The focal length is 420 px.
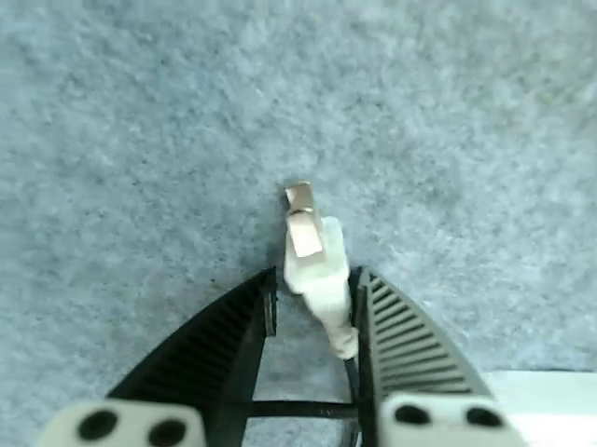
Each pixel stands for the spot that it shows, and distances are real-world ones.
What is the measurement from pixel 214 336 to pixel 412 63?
8.3 centimetres

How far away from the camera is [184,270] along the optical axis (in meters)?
0.143

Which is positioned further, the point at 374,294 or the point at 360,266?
the point at 360,266

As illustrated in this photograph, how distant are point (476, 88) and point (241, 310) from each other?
83 millimetres

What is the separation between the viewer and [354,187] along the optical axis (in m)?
0.124

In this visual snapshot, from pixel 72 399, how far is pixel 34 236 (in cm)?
8.5

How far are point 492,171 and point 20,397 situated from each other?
8.33 inches

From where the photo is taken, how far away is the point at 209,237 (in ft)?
0.443

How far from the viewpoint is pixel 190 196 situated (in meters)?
0.128

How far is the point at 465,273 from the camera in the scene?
0.135 meters

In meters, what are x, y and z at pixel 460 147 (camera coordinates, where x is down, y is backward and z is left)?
(-0.021, -0.116, -0.044)

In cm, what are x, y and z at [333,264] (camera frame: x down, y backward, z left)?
(1.1, -11.5, -0.9)

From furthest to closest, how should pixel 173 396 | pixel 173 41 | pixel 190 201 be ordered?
pixel 190 201 → pixel 173 41 → pixel 173 396

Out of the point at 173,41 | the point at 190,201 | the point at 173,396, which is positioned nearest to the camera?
the point at 173,396

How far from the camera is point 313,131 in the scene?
0.116 m

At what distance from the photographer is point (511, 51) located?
0.103m

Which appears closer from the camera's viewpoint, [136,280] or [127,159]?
[127,159]

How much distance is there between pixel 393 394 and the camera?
0.268ft

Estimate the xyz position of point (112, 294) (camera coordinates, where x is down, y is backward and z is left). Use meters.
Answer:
(0.025, -0.150, 0.067)

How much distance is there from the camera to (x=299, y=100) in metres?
0.112

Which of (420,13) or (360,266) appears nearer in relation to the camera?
(420,13)

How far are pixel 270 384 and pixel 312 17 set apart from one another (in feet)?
0.427

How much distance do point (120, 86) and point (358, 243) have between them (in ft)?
0.268
